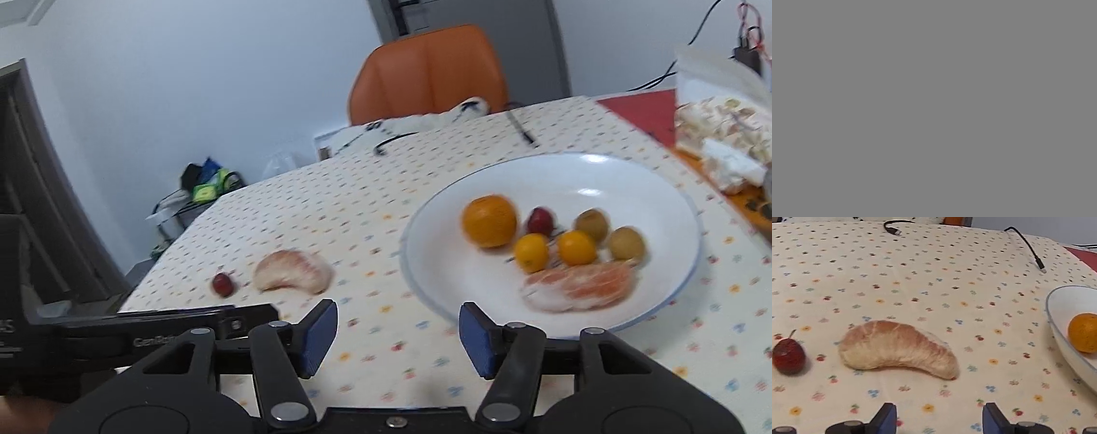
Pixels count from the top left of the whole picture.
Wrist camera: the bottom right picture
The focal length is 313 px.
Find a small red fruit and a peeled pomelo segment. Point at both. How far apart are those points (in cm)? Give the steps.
Small red fruit: pixel (788, 354), depth ≈ 19.4 cm
Peeled pomelo segment: pixel (899, 350), depth ≈ 22.9 cm
Gap in the image plane ≈ 7.2 cm
Depth gap = 22.9 - 19.4 = 3.5 cm
Straight-line distance = √(gap in the image plane² + depth gap²) = √(7.2² + 3.5²) = 8.0 cm
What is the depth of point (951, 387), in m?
0.23
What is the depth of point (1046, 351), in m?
0.29
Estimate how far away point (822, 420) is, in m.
0.18
